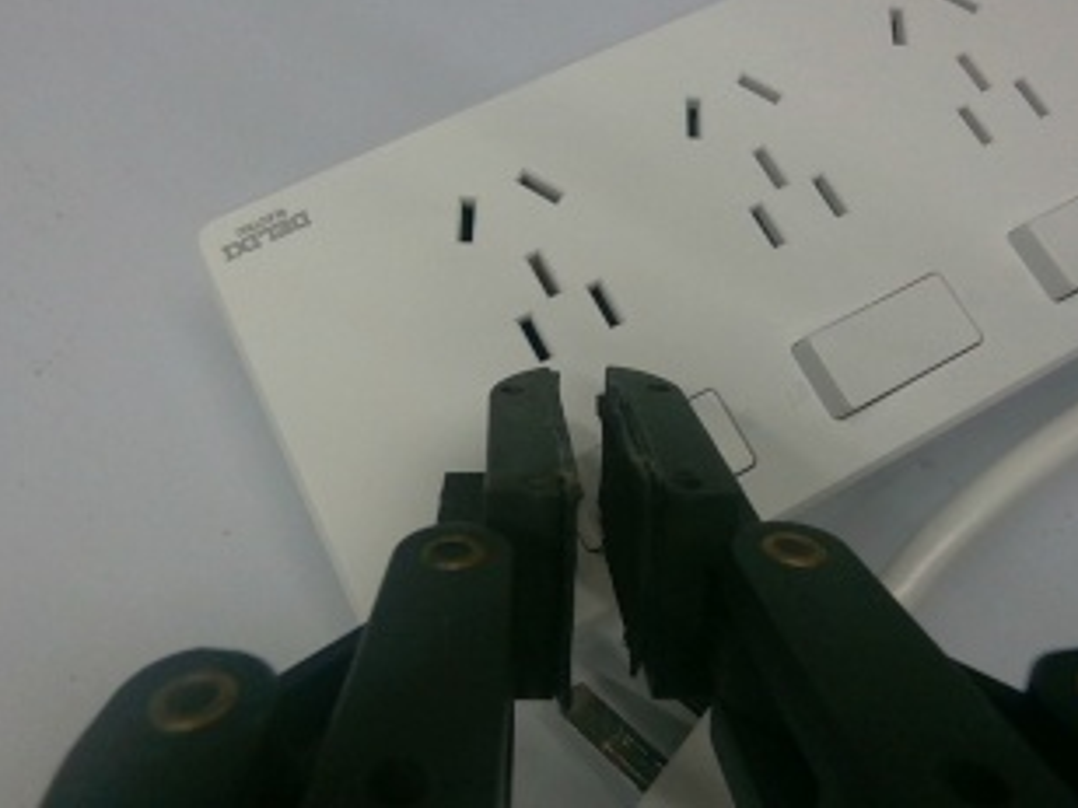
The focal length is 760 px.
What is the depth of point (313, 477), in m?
0.114
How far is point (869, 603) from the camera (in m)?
0.063
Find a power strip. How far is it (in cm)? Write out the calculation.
Pixel: (852, 197)
Edge pixels: (683, 18), (874, 465)
Span in pixels = √((874 − 683)² + (465 − 18)²) = 486 px
Real span ≈ 8.5 cm
Depth = focal length × real span ÷ span in pixels = 760 × 8.5 ÷ 486 = 13.3 cm
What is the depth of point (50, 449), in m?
0.138
